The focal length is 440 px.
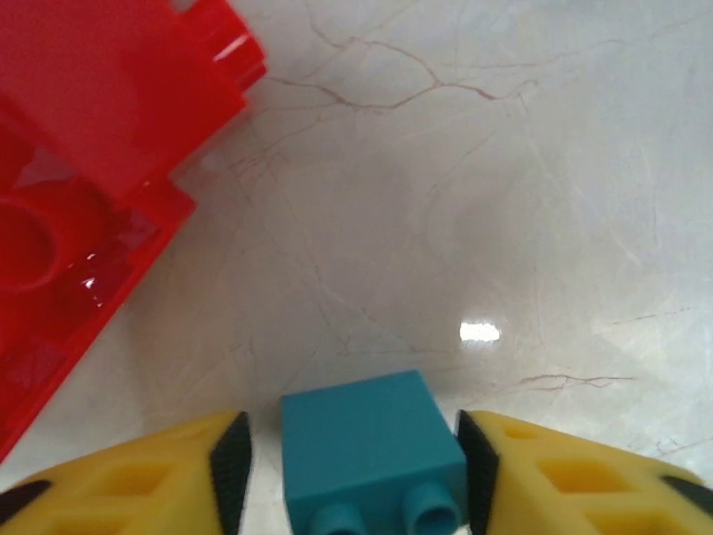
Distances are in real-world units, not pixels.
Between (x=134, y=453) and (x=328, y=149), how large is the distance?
0.202ft

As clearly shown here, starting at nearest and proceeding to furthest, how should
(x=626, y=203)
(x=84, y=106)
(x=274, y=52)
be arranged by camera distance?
(x=84, y=106)
(x=274, y=52)
(x=626, y=203)

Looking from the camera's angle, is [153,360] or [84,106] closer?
[84,106]

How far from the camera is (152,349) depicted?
0.09 m

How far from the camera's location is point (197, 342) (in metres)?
0.09

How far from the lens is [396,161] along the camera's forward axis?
0.275 ft

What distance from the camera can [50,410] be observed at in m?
0.09

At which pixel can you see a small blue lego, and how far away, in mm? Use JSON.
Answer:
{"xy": [373, 446], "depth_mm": 78}

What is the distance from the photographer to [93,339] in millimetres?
64

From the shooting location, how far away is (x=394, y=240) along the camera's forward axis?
0.292 feet

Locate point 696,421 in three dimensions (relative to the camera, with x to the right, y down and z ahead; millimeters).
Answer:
(96, 42, 120)

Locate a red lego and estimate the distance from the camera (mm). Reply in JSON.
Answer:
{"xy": [89, 223], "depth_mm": 58}

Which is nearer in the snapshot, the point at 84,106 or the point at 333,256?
the point at 84,106

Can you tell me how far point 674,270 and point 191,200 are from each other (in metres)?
0.11

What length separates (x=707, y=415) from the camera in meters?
0.12

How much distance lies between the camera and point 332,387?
97 millimetres

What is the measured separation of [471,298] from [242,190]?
53mm

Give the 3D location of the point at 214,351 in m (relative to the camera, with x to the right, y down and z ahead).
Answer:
(-0.028, 0.017, 0.091)
